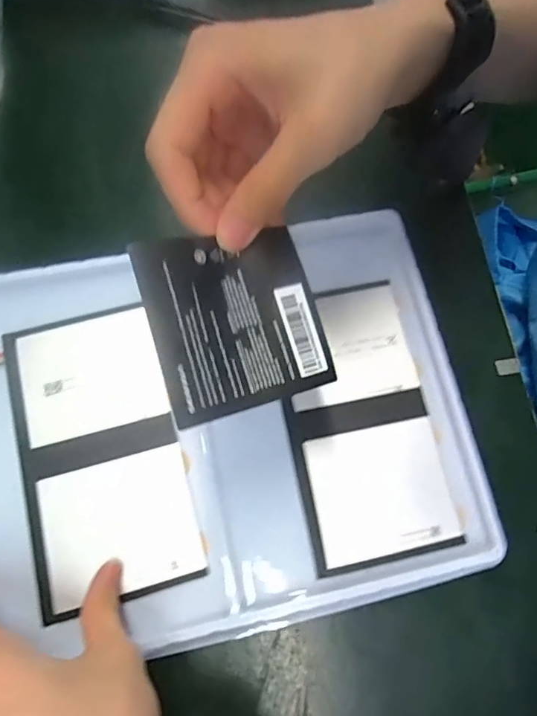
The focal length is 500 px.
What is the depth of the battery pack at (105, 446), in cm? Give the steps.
Edges: (67, 321), (130, 599)
Physical size ≈ 17.3 cm
Apparent size = √((130 − 67)² + (599 − 321)²) = 285 px
Depth = focal length × physical size ÷ apparent size = 500 × 17.3 ÷ 285 = 30.4 cm
